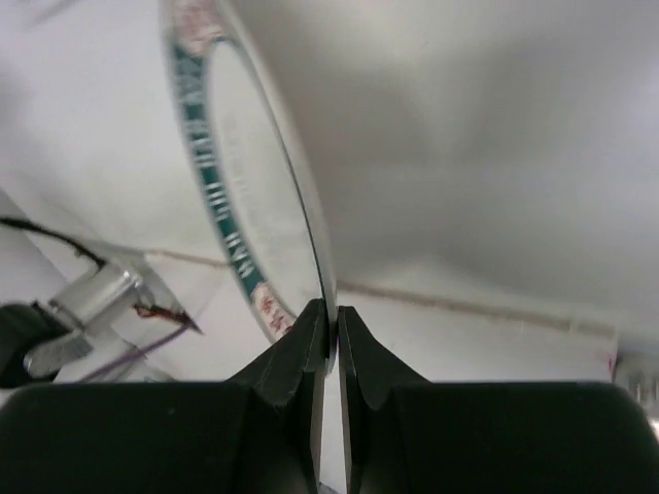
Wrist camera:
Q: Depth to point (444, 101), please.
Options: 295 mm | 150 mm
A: 150 mm
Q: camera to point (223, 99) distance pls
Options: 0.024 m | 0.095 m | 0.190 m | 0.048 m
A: 0.190 m
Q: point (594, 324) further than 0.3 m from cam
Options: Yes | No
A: No
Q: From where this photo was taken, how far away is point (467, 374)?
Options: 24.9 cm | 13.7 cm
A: 24.9 cm
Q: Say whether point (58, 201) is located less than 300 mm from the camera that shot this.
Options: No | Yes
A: No
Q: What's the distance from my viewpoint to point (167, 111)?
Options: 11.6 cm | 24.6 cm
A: 24.6 cm
